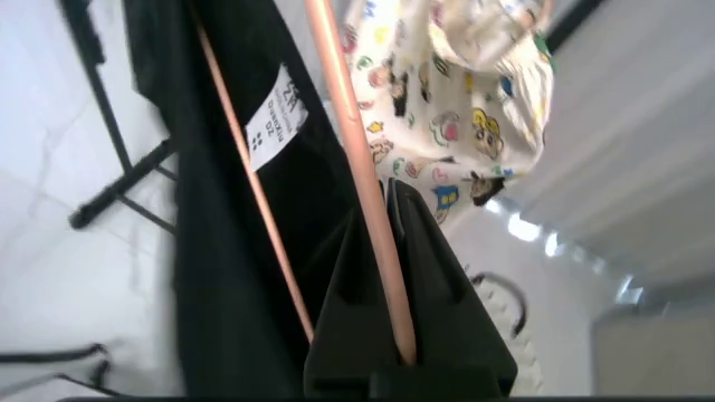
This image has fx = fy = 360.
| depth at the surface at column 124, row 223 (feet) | 3.4 |
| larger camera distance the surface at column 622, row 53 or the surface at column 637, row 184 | surface at column 637, row 184 |
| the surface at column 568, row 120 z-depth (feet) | 4.0 |
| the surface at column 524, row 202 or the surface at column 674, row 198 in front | surface at column 674, row 198 |
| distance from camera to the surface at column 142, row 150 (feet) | 3.9 |
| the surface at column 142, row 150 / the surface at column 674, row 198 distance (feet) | 6.0 |
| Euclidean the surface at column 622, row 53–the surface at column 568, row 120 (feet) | 0.8 |
